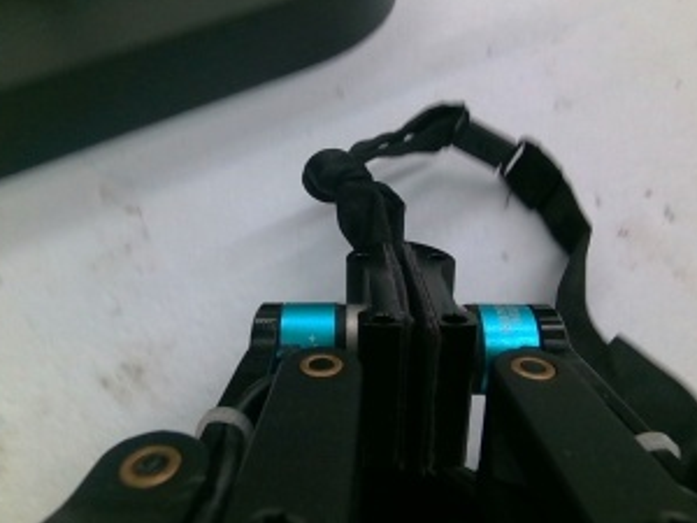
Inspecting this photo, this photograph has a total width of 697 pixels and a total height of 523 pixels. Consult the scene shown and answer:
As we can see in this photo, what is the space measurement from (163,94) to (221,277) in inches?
2.78

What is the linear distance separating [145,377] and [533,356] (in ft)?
0.297

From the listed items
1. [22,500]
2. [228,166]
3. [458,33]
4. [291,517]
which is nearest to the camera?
[291,517]

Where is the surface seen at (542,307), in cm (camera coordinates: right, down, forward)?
(3.3, 0.8, 8.7)

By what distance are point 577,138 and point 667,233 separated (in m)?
0.044

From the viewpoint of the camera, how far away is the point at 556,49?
0.201 meters

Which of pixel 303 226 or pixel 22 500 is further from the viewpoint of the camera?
pixel 303 226

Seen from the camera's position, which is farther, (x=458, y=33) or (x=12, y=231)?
(x=458, y=33)

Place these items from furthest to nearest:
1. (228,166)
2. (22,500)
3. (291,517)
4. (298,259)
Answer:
(228,166), (298,259), (22,500), (291,517)

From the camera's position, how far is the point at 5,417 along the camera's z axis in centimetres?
11.5

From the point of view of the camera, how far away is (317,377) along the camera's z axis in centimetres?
6.8

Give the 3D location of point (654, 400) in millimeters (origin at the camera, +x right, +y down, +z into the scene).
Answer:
(60, 27, 99)

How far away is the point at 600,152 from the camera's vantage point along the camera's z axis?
166 millimetres

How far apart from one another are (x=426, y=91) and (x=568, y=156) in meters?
0.055

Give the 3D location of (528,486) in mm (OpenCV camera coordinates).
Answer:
(22, 27, 61)

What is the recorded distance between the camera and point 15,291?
135mm

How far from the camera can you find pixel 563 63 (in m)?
0.195

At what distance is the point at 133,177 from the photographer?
15.9 cm

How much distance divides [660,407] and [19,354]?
14.5 centimetres

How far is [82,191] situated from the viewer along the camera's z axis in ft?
0.510

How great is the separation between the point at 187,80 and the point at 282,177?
0.048m

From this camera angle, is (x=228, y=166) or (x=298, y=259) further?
(x=228, y=166)

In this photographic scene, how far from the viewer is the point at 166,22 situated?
0.214 meters
